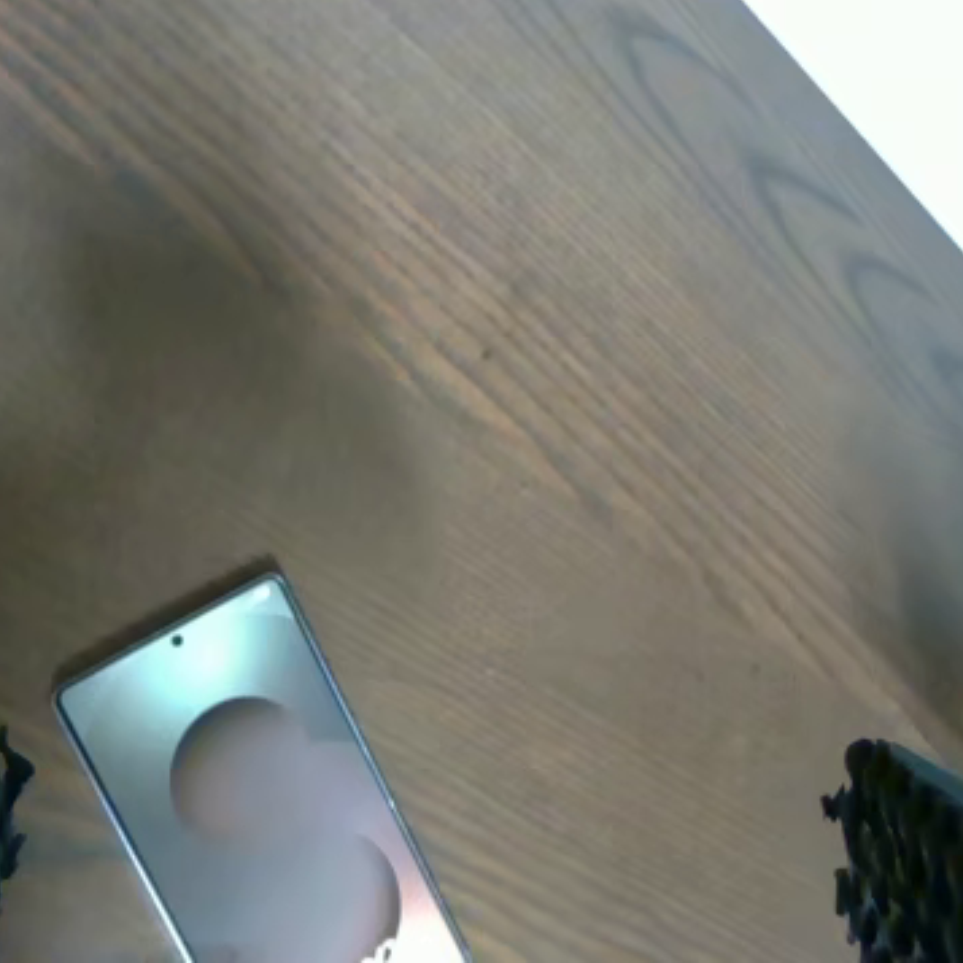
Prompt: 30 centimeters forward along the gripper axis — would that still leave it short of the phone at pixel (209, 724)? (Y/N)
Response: N.

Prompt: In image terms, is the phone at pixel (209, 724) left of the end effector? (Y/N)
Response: Y.

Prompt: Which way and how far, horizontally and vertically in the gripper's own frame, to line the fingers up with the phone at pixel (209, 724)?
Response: Left 7.5 centimeters, down 12.0 centimeters.

